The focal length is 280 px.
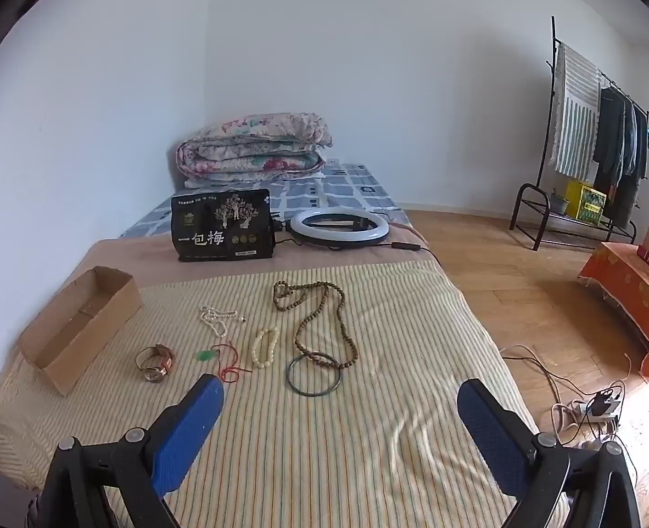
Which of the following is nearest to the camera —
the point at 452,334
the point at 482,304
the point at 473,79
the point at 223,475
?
the point at 223,475

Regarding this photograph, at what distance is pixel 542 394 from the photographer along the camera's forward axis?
0.60 m

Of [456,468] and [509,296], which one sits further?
[509,296]

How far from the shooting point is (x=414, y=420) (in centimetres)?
27.9

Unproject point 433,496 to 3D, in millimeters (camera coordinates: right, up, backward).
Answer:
(109, -231, -197)

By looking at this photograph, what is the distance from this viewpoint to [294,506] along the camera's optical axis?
197 millimetres

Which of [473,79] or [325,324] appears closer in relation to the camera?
[325,324]

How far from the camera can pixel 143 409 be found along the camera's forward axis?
0.28 metres

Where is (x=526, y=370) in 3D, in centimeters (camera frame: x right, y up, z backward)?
(65.0, -32.4, -69.0)

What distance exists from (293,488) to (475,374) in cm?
28.4

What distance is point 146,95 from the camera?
34.46 inches

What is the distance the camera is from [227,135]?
1.15 meters

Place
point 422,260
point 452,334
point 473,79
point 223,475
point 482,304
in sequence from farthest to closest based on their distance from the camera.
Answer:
point 473,79 → point 482,304 → point 422,260 → point 452,334 → point 223,475

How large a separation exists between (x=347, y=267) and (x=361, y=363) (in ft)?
0.80

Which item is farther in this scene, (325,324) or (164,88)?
(164,88)

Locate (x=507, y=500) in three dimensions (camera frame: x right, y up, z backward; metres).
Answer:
(0.195, -0.245, -0.170)

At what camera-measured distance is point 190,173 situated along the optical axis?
1.22 metres

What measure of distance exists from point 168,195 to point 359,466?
54.04 inches

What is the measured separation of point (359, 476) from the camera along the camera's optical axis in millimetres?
226

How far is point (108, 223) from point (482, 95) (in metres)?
2.19

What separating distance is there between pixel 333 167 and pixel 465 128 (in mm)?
970

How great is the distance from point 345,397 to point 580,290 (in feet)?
5.22

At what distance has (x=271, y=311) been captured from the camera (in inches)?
17.84
